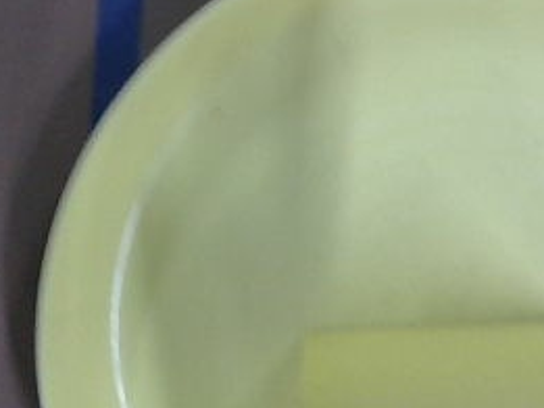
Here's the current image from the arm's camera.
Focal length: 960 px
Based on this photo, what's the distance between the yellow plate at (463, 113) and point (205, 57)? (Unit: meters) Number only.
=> 0.056
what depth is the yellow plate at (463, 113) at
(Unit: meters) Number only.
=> 0.207
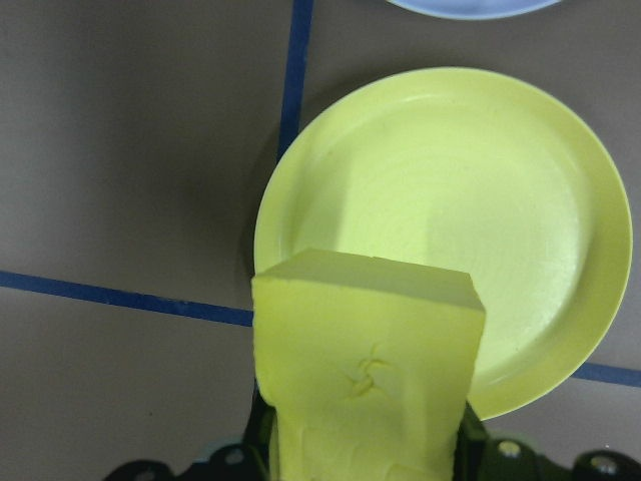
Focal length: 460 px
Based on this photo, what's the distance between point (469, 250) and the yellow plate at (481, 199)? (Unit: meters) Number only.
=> 0.026
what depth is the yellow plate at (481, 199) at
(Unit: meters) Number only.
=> 0.234
